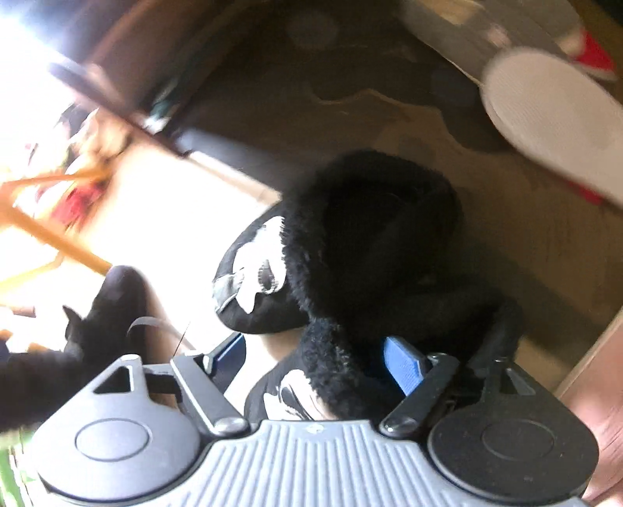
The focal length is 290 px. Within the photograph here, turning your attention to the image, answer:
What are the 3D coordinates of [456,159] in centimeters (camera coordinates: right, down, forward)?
(12.9, -10.1, 22.7)

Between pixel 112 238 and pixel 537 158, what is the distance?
62.1cm

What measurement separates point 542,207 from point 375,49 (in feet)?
0.910

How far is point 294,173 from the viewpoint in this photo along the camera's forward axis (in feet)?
0.966

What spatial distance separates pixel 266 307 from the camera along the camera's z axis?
204 millimetres

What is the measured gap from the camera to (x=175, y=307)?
13.13 inches

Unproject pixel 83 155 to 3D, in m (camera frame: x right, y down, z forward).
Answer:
(-0.545, -0.272, 0.477)

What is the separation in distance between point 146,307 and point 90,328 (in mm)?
93

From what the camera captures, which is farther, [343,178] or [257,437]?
[343,178]

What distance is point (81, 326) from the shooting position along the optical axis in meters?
0.283

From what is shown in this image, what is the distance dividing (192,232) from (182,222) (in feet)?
0.100

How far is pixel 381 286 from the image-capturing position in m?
0.156

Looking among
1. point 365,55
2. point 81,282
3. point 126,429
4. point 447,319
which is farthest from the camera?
point 81,282

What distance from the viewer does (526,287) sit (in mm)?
186

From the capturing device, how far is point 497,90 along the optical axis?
166mm

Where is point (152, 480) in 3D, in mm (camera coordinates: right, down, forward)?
(-30, 38, 36)

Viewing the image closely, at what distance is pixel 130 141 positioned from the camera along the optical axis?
19.72 inches

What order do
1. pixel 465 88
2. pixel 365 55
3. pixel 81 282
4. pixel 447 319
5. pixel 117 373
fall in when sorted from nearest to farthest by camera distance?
pixel 117 373, pixel 447 319, pixel 465 88, pixel 365 55, pixel 81 282

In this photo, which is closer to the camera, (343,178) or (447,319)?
(447,319)

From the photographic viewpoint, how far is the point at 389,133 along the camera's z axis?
0.259m

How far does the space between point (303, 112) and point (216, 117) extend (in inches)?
6.18

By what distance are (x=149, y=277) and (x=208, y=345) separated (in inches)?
6.15

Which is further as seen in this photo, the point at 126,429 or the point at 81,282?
the point at 81,282
